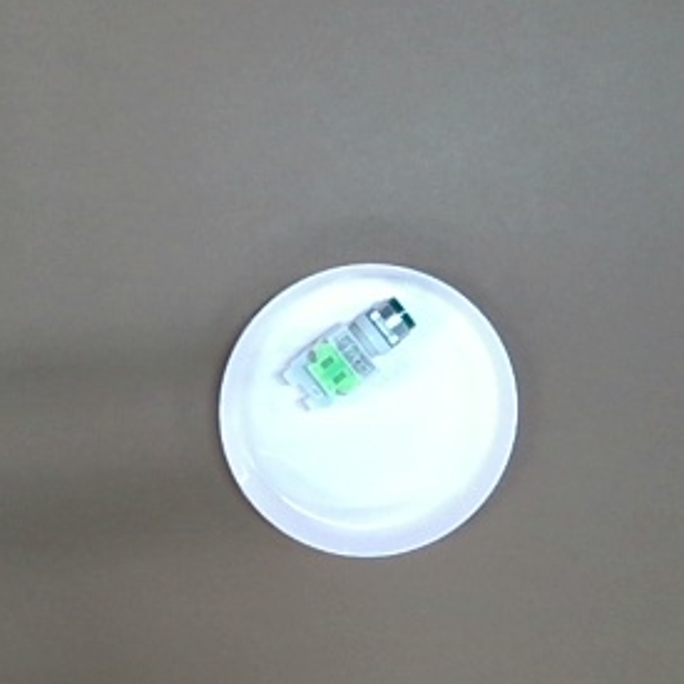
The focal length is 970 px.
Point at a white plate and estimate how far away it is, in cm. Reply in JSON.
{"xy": [376, 476], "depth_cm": 61.7}
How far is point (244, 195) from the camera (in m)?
0.60
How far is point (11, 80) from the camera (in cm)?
58.9
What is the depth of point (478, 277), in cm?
60.1
